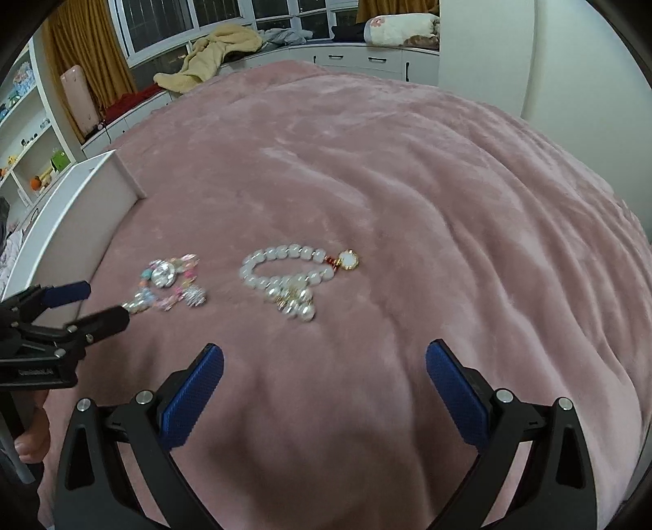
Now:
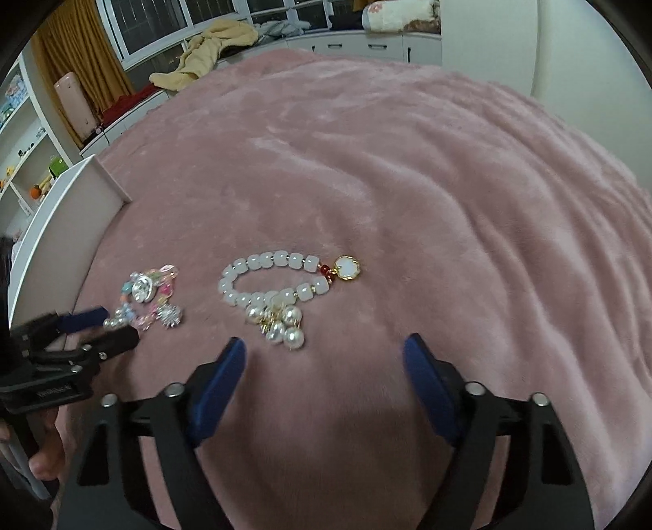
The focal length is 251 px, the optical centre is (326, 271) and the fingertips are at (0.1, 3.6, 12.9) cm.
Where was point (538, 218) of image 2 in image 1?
[506, 224]
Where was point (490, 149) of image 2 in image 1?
[469, 167]
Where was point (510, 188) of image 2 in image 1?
[483, 200]
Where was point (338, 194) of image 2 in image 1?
[341, 201]
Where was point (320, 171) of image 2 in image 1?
[326, 181]
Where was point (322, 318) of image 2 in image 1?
[328, 297]
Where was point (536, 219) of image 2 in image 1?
[504, 225]
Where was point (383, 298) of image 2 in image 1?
[377, 283]
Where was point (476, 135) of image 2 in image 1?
[459, 155]
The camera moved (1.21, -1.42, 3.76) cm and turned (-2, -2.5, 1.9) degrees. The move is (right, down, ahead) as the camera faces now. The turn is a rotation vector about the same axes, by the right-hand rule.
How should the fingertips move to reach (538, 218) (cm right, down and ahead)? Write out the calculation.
Match in image 1: (506, 224)
Lens distortion: too large to triangulate
Estimated depth ≈ 12.8 cm
Right of the camera ≈ 15.1 cm
Down from the camera ≈ -3.8 cm
Offset = (right, down, depth) - fingertips = (15.1, -3.8, 12.8) - (0.1, 3.6, 12.9) = (15.0, -7.4, -0.1) cm
Between the fingers? no
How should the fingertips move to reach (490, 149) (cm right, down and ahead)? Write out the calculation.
Match in image 1: (469, 167)
Lens distortion: too large to triangulate
Estimated depth ≈ 17.0 cm
Right of the camera ≈ 14.8 cm
Down from the camera ≈ -11.0 cm
Offset = (right, down, depth) - fingertips = (14.8, -11.0, 17.0) - (0.1, 3.6, 12.9) = (14.7, -14.6, 4.1) cm
Between the fingers? no
